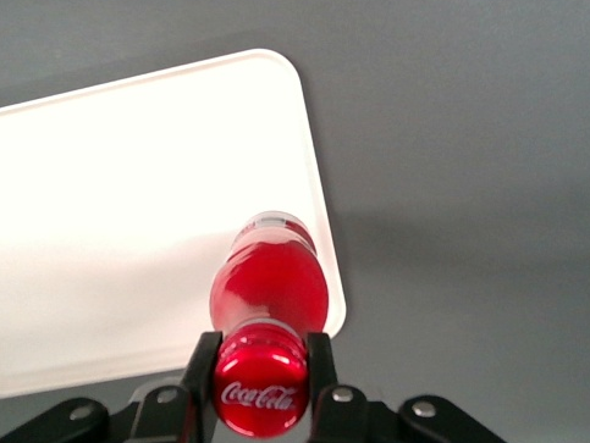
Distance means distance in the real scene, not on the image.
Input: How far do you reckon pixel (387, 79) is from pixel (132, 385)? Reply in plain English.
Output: My estimate is 37.2 cm.
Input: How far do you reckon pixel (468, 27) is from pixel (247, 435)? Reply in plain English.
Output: My estimate is 36.7 cm.
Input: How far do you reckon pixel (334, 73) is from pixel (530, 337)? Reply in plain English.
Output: My estimate is 30.2 cm.
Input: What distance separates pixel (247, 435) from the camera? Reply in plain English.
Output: Roughly 13.2 cm from the viewpoint.
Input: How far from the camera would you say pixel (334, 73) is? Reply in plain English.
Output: 39.2 cm.
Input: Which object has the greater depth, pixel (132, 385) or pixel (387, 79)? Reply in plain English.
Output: Pixel (132, 385) is the more distant one.
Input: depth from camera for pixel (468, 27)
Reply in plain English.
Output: 38.1 cm.
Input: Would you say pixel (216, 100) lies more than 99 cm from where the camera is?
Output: No
